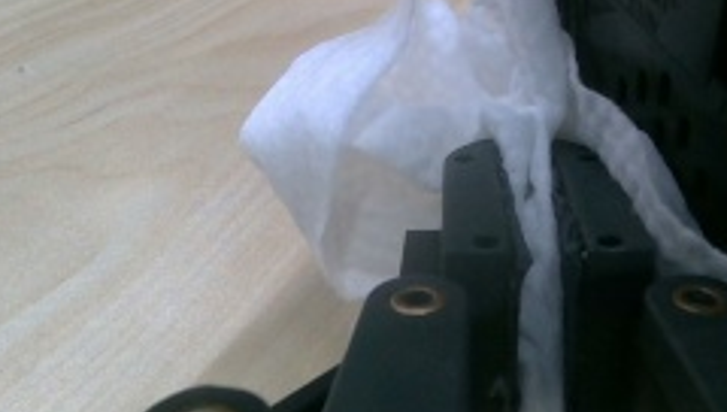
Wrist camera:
1. Now determine: the spot at pixel (207, 104) or the crumpled white wipe at (377, 110), which is farther from the camera? Tell me briefly.
The spot at pixel (207, 104) lies farther out.
2. Pick the nearer of the spot at pixel (243, 268) and the spot at pixel (292, 104). Tell me briefly.
The spot at pixel (292, 104).
3. Please verify whether the lens is less than 10 cm from the spot at pixel (407, 365). (Y/N)
Y
